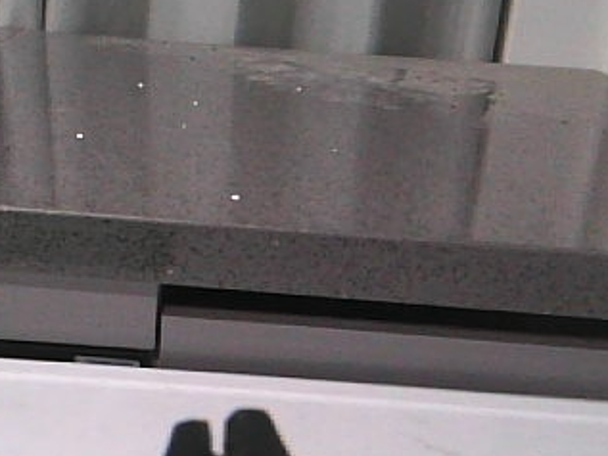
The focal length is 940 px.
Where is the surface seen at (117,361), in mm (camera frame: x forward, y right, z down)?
(572, -114, 82)

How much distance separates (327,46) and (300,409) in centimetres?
72.4

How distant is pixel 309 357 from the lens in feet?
1.89

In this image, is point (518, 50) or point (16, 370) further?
point (518, 50)

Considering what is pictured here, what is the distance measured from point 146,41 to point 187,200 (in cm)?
57.8

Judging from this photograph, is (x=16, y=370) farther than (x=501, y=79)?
No

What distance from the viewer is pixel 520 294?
0.55 m

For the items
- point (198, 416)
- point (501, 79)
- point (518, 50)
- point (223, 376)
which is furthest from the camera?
point (518, 50)

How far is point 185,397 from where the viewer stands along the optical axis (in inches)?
21.14

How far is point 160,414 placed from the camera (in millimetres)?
519

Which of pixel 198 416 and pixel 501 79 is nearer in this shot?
pixel 198 416

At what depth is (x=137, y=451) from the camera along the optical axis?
1.585 ft

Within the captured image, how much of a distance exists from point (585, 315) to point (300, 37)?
71.3cm

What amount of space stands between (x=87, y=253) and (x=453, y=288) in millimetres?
209

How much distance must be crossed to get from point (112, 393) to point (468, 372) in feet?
0.71

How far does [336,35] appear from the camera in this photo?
1.18 meters

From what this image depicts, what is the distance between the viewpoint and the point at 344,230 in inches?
21.21

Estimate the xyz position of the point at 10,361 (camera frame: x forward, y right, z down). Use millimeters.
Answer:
(553, -176, 80)

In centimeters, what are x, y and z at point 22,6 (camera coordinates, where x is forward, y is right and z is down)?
(111.0, -33.8, -26.6)

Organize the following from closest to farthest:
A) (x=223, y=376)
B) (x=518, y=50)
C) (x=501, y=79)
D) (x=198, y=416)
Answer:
(x=198, y=416) → (x=223, y=376) → (x=501, y=79) → (x=518, y=50)

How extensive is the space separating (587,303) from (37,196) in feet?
1.05

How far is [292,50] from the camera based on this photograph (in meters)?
1.13

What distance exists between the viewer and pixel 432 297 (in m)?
0.55
